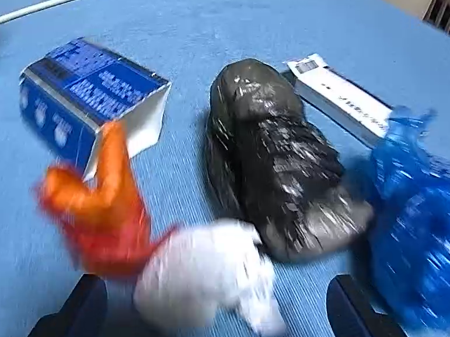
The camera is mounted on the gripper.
To put the orange bag at column 97, row 206 at the image centre by turning the camera, should the camera turn right or left?
Answer: Left
Pushing the blue bag at column 431, row 246 from its left side in the image, would it travel toward the middle or the edge of the photo?
Answer: The edge
Would the blue box at column 93, row 101 get closer to the centre if the camera's view shifted right?
Answer: No
